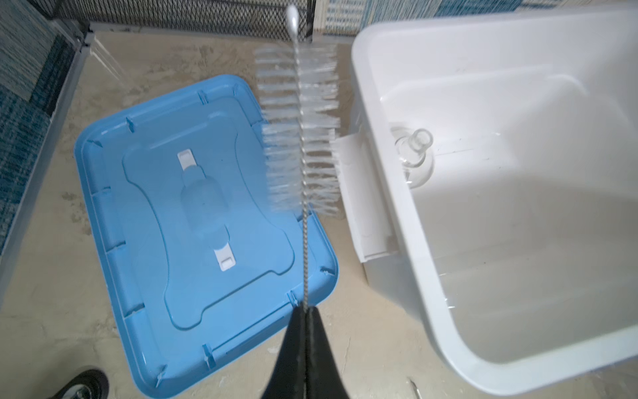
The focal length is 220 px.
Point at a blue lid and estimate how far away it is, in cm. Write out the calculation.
Location: (198, 251)
Opposite edges: (156, 98), (235, 359)
Span in pixels = sqrt((235 - 156)**2 + (359 - 98)**2) = 273 px
Physical span ~ 33.9 cm
Depth = focal length * physical span / span in pixels = 220 * 33.9 / 273 = 27.3 cm
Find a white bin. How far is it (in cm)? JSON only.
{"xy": [501, 251], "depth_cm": 30.5}
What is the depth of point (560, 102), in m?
0.289
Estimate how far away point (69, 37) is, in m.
0.395
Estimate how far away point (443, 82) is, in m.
0.237
